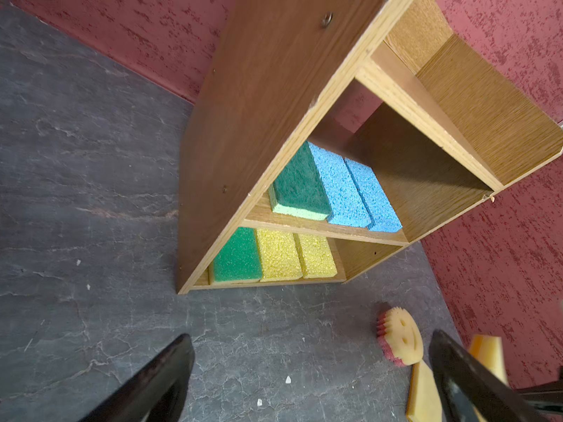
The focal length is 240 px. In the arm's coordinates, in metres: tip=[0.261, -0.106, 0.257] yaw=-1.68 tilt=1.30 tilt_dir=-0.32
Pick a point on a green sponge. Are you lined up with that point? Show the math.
Green sponge: at (296, 191)
Spot straight below the gripper: (158, 415)
Error right in the picture ~ 0.030 m
Error up in the picture ~ 0.160 m
Picture right, in the arm's axes = (cos(yaw), sin(yaw)) = (cos(-1.68), sin(-1.68)) = (-0.109, -0.994)
Picture up, in the arm's axes = (-sin(yaw), cos(yaw)) = (0.994, -0.109)
Move = error right * picture right + error up * picture up = 0.030 * (-0.109, -0.994) + 0.160 * (0.994, -0.109) = (0.156, -0.047) m
Target = tip + move = (0.261, -0.106) + (0.156, -0.047) = (0.417, -0.153) m
Length of the move = sqrt(0.156**2 + (-0.047)**2) = 0.163 m
Lined up (within 0.02 m)? 0.163 >= 0.02, so no
